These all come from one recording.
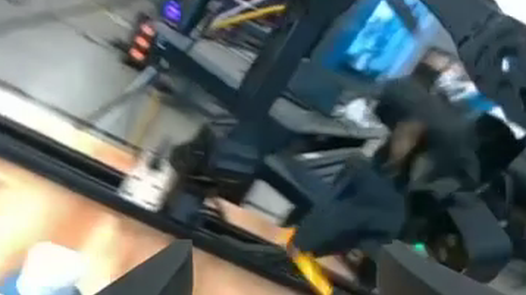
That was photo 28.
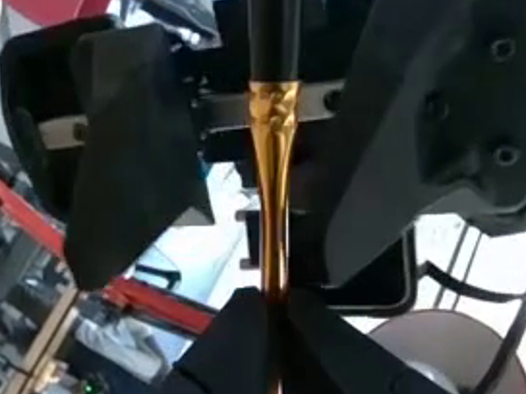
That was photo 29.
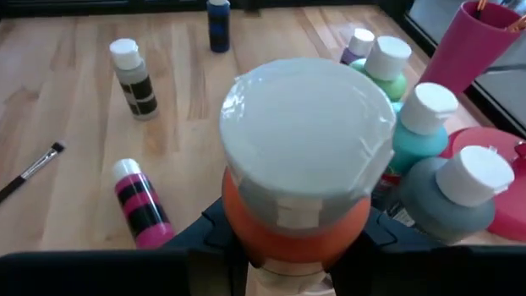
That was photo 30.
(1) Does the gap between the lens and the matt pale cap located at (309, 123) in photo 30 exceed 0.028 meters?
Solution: Yes
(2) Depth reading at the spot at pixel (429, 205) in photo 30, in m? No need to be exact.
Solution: The scene depth at the spot at pixel (429, 205) in photo 30 is 0.16 meters.
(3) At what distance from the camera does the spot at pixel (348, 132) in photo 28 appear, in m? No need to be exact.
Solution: Seen from the camera, the spot at pixel (348, 132) in photo 28 lies at a depth of 1.18 meters.
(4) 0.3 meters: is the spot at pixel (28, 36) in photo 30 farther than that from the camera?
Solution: Yes
